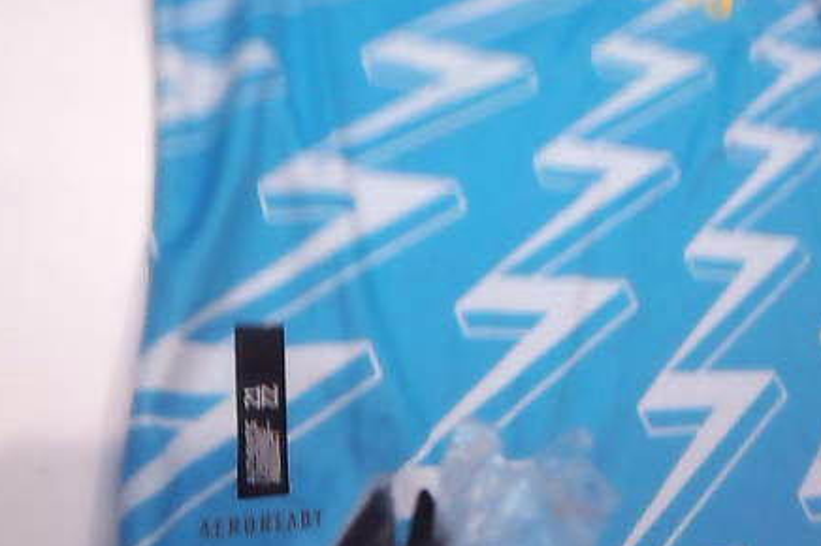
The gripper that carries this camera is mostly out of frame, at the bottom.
How far is the small black label @ (260, 409) from me, looking through this camera? Tell me briefly.
=> Close to 27.5 centimetres.
The gripper needs to line up with the small black label @ (260, 409); what side-to-side move does that take? Tell me briefly.
=> 6.5 centimetres left, approximately.
